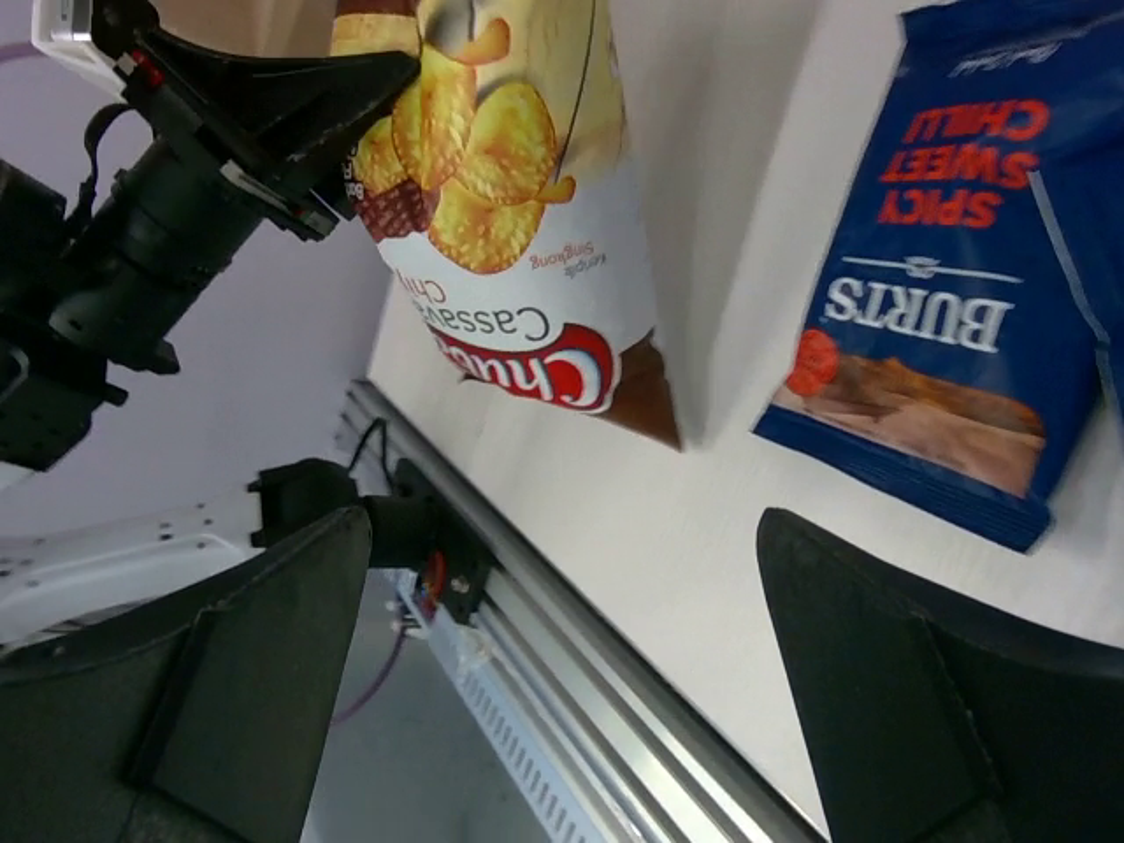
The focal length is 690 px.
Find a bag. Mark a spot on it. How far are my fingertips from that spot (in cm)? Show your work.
Where the fingertips would meet: pixel (560, 518), depth: about 14.9 cm
Bag: pixel (494, 188), depth: about 29.4 cm
Forward = object depth - fingertip depth = 29.4 - 14.9 = 14.5 cm
Right of the fingertips: about -3.0 cm
Down from the fingertips: about -12.2 cm
Distance = sqrt(forward^2 + right^2 + down^2) = sqrt(14.5^2 + (-3.0)^2 + (-12.2)^2) = 19.2 cm
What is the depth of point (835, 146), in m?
0.34
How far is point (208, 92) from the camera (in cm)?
30.0
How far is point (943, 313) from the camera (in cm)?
25.7
